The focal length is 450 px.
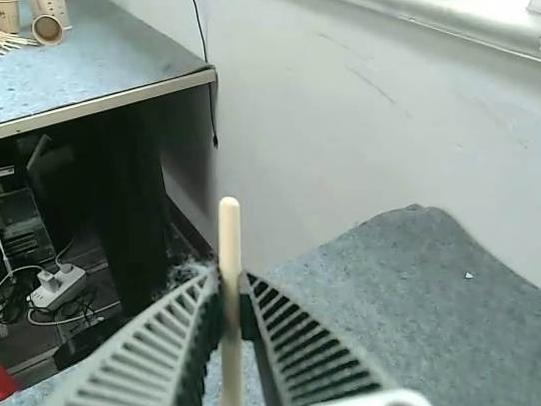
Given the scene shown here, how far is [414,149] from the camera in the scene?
24.43 inches

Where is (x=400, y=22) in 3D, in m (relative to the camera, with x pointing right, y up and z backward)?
(0.164, 0.228, -0.572)

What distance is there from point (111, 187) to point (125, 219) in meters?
0.09

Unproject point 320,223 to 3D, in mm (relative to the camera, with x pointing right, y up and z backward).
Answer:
(95, -38, -865)

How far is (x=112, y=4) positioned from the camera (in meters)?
1.27

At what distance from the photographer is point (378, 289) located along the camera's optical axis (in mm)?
531

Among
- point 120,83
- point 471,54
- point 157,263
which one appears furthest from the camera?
point 157,263

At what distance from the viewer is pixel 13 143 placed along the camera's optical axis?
3.621ft

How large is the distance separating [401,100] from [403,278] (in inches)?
9.39

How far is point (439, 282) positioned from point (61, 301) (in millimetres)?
1015

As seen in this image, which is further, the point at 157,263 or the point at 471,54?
the point at 157,263

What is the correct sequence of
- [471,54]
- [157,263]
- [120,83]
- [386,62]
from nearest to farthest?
[471,54] → [386,62] → [120,83] → [157,263]

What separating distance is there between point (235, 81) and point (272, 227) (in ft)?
1.07

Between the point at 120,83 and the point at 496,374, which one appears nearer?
the point at 496,374

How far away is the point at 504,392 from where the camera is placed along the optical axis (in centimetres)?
43.9

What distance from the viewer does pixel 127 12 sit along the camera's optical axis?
1.22m

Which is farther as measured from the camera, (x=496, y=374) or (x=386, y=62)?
(x=386, y=62)

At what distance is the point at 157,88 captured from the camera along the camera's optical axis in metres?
0.92

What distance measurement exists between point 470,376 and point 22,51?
105.5 centimetres

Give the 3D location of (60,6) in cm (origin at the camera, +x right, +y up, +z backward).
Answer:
(-48.3, 45.2, -103.8)

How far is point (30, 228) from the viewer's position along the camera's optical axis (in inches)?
45.88

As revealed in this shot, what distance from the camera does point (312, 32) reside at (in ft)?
2.31

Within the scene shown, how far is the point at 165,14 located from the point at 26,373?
3.071 feet
